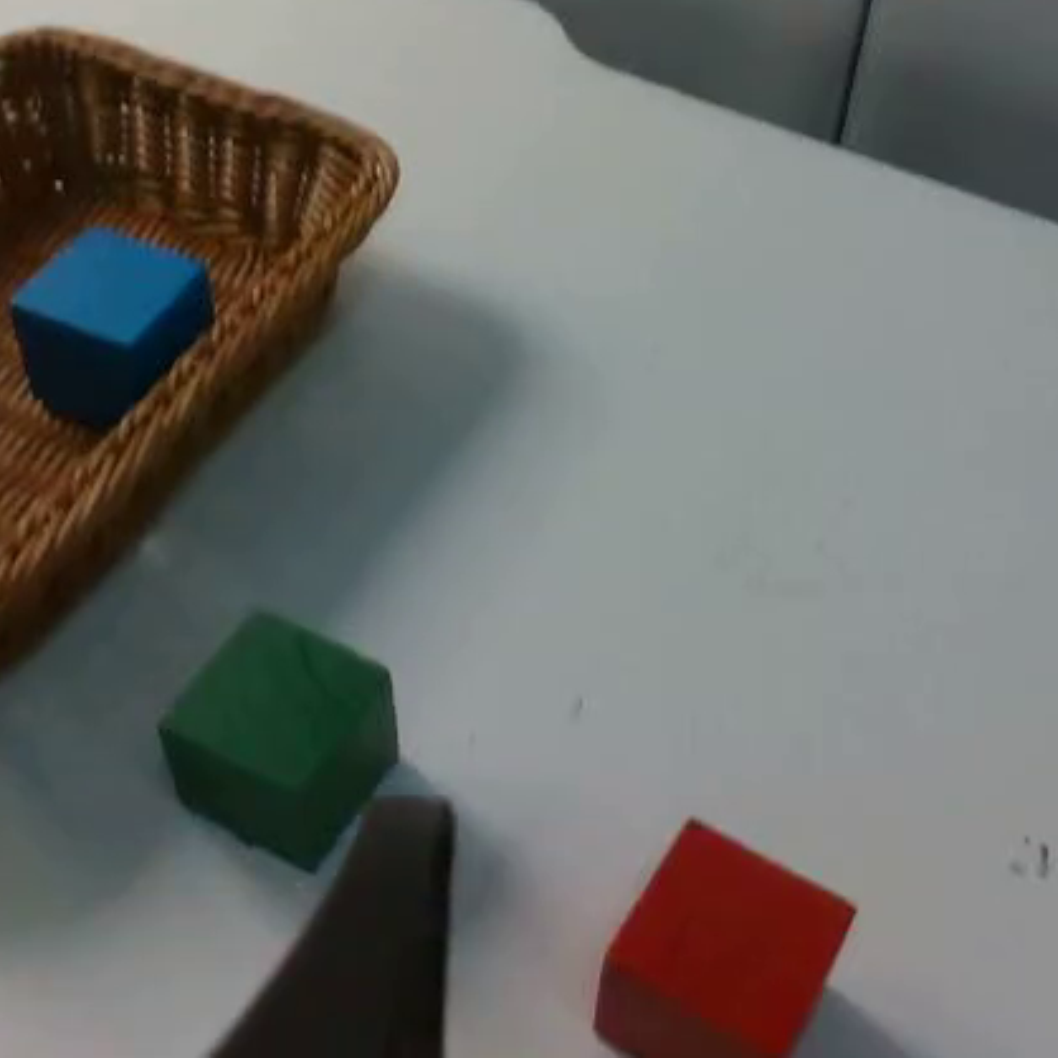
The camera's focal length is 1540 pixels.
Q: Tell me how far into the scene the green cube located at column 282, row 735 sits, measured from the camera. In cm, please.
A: 43.3 centimeters
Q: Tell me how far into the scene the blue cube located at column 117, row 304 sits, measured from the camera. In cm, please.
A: 53.4 centimeters
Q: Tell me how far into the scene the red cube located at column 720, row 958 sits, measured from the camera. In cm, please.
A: 38.8 centimeters
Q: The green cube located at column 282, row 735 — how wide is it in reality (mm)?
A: 65 millimeters
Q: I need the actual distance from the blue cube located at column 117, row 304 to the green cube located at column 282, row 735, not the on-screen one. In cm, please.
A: 18.1 centimeters
